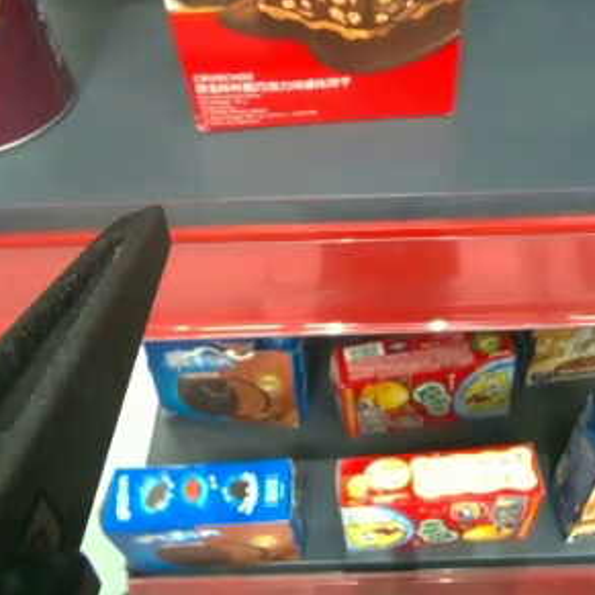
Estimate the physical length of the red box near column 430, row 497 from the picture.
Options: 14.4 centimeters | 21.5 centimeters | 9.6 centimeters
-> 14.4 centimeters
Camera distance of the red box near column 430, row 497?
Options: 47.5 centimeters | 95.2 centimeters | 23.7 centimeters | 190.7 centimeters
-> 47.5 centimeters
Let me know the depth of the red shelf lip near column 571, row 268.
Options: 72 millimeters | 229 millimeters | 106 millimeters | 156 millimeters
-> 229 millimeters
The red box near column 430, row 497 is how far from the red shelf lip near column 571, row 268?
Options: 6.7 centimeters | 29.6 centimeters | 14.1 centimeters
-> 29.6 centimeters
